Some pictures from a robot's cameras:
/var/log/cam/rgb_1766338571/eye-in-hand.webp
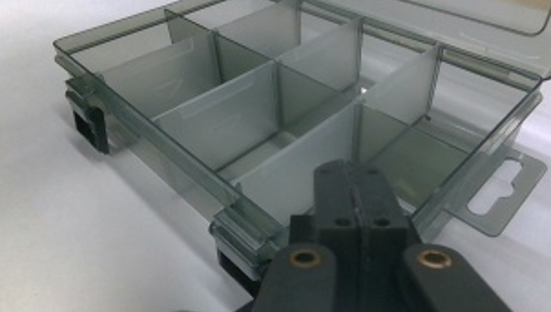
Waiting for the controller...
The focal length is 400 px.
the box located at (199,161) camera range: 13 cm
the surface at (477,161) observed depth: 12 cm
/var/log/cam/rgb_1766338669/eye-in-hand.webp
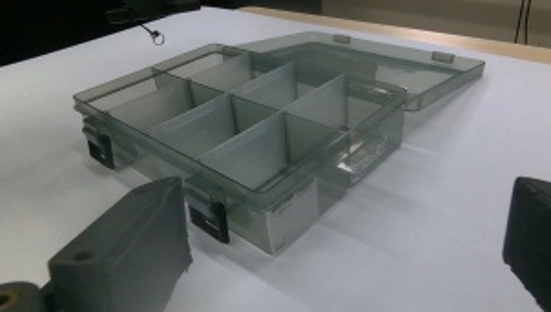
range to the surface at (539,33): 125 cm
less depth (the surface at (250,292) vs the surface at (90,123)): The surface at (250,292)
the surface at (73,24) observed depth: 88 cm
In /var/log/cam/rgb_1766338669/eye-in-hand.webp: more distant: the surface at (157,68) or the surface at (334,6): The surface at (334,6)
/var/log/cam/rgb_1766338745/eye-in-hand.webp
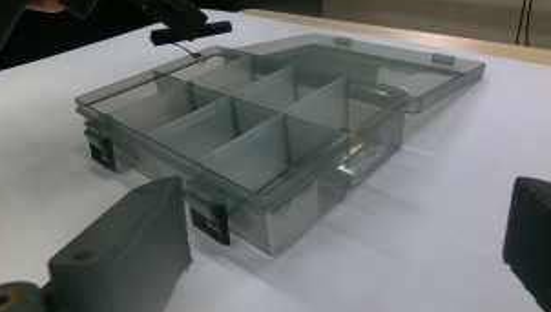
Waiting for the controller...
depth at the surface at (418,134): 27 cm
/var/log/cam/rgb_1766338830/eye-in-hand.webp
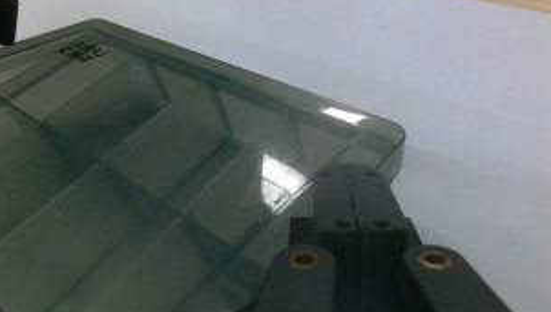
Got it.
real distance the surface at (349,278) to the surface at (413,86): 17 cm
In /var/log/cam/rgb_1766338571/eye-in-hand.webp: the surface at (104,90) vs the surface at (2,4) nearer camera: The surface at (104,90)
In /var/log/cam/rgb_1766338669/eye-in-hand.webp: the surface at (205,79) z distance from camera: 31 cm
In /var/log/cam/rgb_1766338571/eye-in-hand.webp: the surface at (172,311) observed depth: 14 cm
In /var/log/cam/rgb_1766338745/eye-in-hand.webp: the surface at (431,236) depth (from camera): 19 cm
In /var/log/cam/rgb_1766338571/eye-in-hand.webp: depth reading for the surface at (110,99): 17 cm
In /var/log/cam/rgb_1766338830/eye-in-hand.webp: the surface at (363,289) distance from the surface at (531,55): 22 cm
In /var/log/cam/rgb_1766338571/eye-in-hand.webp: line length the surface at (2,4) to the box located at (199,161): 36 cm
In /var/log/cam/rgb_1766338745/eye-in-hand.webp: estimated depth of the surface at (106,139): 27 cm
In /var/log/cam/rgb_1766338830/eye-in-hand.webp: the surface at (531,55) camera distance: 23 cm
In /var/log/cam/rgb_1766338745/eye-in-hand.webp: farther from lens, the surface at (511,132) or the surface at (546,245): The surface at (511,132)
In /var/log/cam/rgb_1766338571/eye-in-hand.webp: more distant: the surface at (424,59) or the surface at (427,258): The surface at (424,59)
